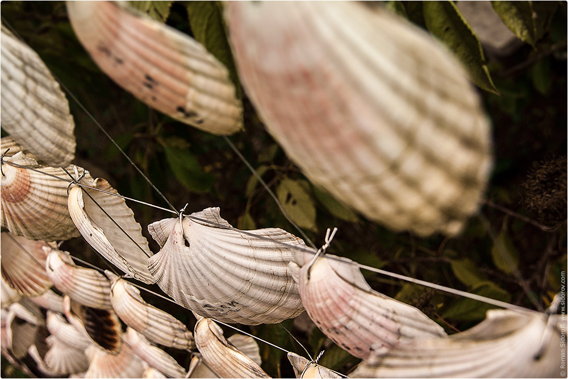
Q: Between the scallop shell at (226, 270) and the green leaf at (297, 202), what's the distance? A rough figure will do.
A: approx. 153 mm
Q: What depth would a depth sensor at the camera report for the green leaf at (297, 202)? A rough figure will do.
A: approx. 445 mm
